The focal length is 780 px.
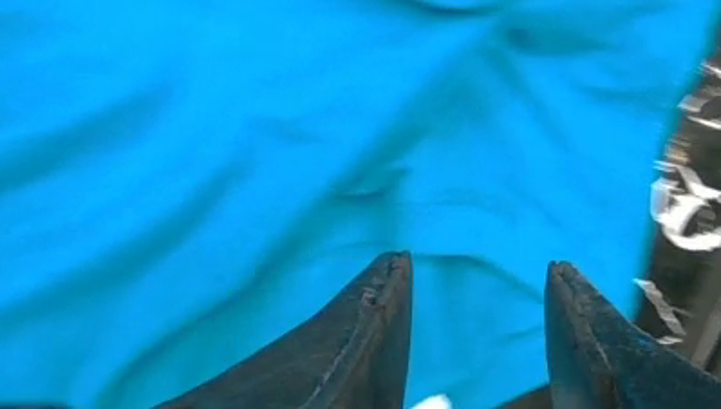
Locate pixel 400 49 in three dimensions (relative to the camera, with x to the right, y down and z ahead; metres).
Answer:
(0.014, -0.051, 0.257)

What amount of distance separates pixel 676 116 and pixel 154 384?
20.7 cm

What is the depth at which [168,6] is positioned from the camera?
249mm

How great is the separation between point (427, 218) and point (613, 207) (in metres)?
0.072

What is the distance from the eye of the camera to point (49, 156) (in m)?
0.253

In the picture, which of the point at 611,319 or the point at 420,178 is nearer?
the point at 611,319

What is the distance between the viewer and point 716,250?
0.296 meters

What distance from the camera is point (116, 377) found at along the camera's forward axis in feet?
0.879

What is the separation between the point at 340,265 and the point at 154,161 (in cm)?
6.7

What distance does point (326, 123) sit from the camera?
0.251 m

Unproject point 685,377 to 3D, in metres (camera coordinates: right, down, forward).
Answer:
(0.037, 0.020, 0.085)

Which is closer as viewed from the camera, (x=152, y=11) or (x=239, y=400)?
(x=239, y=400)

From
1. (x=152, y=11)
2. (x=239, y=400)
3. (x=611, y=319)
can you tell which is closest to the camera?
(x=239, y=400)

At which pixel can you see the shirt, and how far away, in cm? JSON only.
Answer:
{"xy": [96, 11], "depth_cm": 24.8}

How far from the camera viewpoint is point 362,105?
0.834ft

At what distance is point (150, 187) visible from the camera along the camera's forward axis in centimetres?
25.4

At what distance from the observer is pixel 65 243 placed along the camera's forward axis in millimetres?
256
